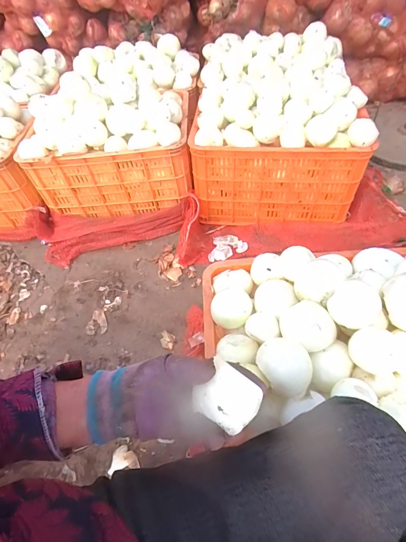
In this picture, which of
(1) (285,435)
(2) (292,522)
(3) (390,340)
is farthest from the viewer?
(3) (390,340)

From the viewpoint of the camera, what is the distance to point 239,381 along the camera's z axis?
274 mm

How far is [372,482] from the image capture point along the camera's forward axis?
0.905 feet

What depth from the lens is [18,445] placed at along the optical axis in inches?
11.40

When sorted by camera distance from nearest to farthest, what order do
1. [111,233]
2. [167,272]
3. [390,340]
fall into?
[390,340] < [167,272] < [111,233]

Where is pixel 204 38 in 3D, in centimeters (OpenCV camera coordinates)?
(0.7, -134.4, 185.0)

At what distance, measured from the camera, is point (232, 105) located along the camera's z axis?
0.96 meters

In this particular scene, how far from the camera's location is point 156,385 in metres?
0.30

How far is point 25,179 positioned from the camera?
106.7 cm

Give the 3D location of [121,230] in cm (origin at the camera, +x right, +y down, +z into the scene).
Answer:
(-27.7, -13.8, 108.4)

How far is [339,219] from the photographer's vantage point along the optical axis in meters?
1.06

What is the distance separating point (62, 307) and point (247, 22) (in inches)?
67.20

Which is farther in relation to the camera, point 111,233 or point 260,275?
point 111,233

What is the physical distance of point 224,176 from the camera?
3.238 feet

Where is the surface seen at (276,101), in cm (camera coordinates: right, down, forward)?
(21.6, -49.6, 93.8)

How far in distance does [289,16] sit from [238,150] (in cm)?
111.4

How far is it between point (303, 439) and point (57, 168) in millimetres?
1020

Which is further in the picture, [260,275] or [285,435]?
[260,275]

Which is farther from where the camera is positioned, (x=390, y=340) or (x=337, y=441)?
(x=390, y=340)

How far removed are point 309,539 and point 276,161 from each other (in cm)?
86.9

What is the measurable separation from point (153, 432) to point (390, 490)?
21.8 centimetres

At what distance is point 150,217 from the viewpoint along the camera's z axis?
1082 millimetres

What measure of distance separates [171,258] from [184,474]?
72.4 cm
